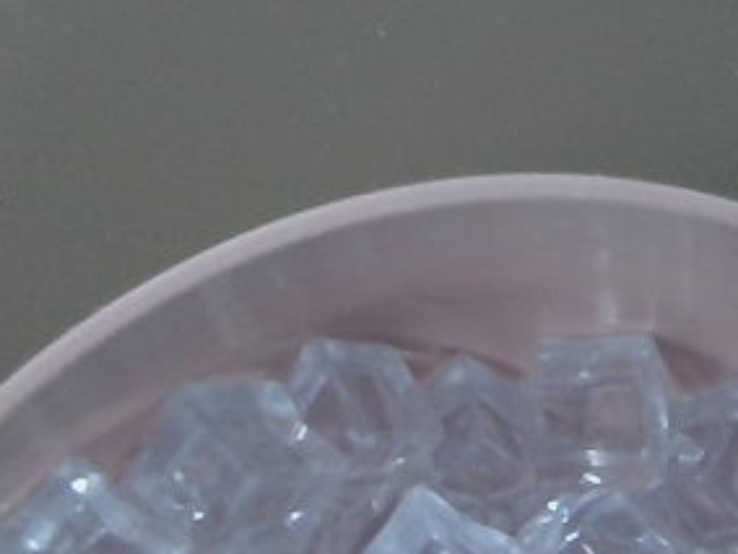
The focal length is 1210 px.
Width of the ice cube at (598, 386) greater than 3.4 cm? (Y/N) N.
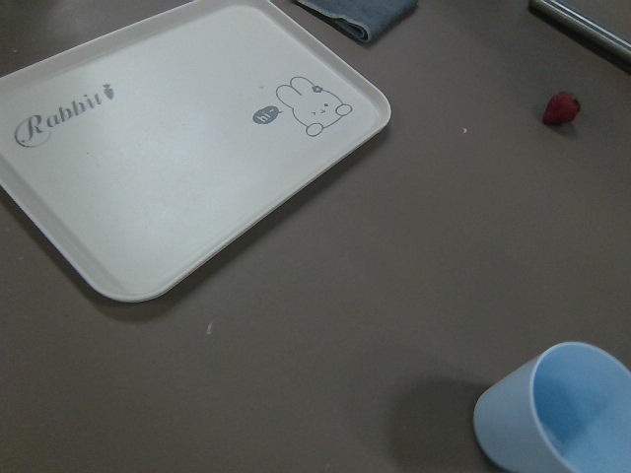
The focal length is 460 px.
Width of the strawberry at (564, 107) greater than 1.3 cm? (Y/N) Y.
